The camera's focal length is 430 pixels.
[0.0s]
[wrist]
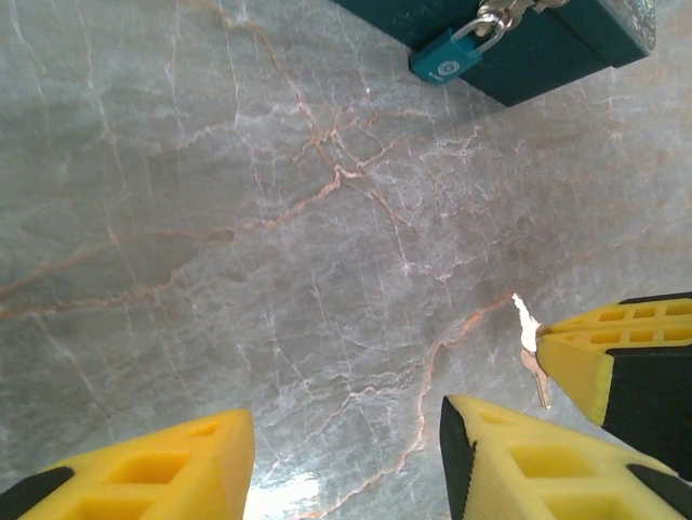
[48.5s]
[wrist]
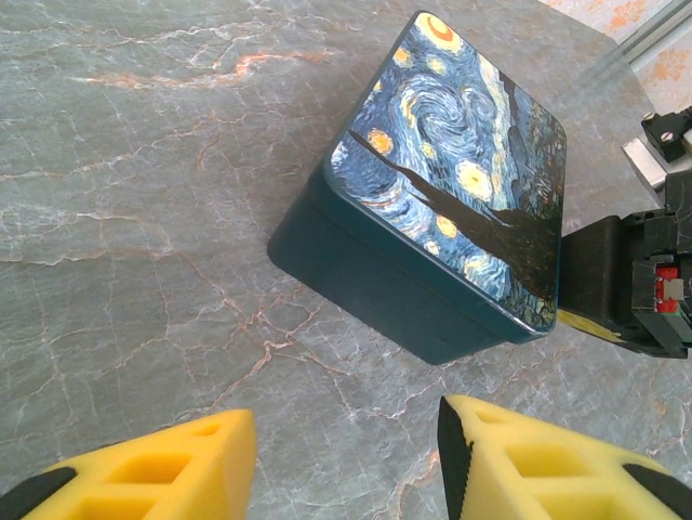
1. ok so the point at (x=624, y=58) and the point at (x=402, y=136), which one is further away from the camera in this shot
the point at (x=624, y=58)
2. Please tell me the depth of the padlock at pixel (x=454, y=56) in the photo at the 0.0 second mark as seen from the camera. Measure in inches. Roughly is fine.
8 inches
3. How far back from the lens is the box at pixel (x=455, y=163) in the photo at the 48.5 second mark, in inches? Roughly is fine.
8 inches
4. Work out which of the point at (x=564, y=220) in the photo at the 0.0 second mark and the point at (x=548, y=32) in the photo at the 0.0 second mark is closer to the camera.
the point at (x=548, y=32) in the photo at the 0.0 second mark
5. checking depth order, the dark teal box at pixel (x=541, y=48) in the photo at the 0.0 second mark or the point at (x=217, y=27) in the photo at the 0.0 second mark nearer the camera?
the point at (x=217, y=27) in the photo at the 0.0 second mark
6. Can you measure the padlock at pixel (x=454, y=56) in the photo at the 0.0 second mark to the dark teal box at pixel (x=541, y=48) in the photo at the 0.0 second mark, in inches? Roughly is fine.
2 inches
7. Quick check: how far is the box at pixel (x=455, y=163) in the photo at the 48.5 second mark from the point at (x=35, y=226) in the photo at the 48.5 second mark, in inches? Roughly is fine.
7 inches
